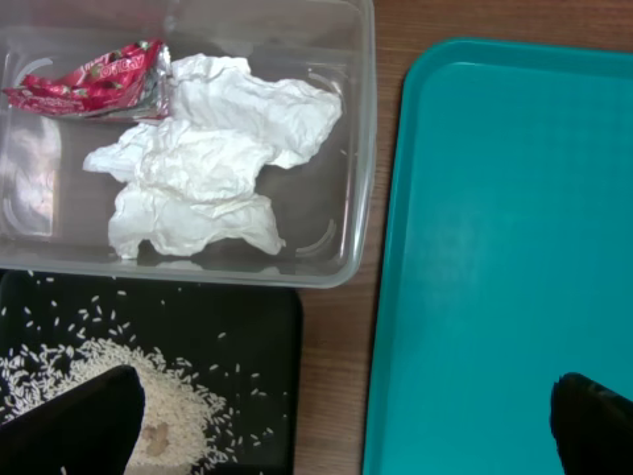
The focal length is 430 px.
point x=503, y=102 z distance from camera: 0.34 m.
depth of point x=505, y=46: 0.33 m.
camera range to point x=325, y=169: 0.35 m.
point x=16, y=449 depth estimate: 0.06 m.
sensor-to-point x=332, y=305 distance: 0.35 m.
